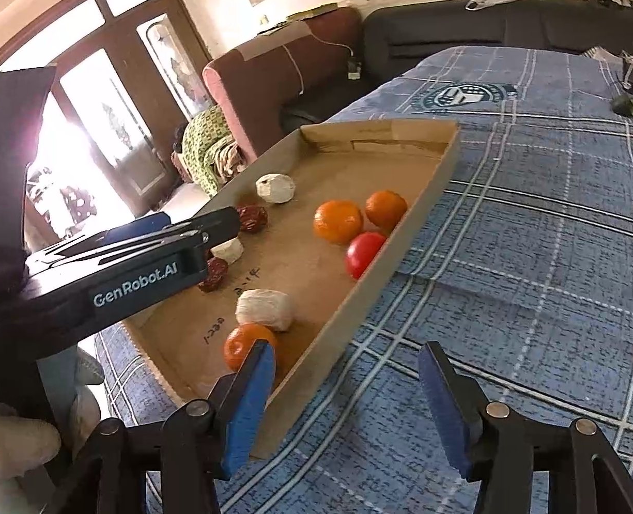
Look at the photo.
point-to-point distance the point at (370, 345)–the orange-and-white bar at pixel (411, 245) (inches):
No orange-and-white bar in view.
tray position in the image:
(391, 238)
